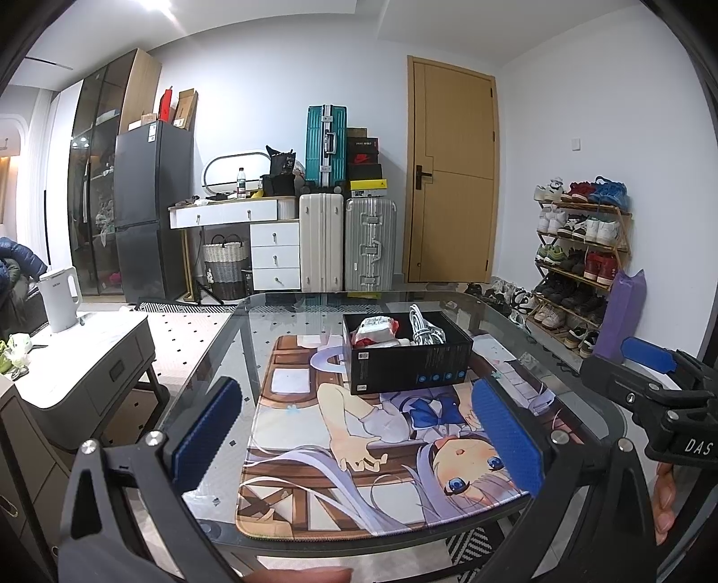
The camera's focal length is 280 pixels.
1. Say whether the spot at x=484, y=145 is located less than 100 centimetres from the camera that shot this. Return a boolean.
false
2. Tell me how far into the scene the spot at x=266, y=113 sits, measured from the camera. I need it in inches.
72.3 inches
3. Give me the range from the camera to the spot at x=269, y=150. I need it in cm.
164.9 centimetres
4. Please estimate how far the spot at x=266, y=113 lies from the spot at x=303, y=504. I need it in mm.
2484 millimetres
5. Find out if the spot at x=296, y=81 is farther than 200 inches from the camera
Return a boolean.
false
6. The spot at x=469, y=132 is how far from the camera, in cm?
204.1 centimetres
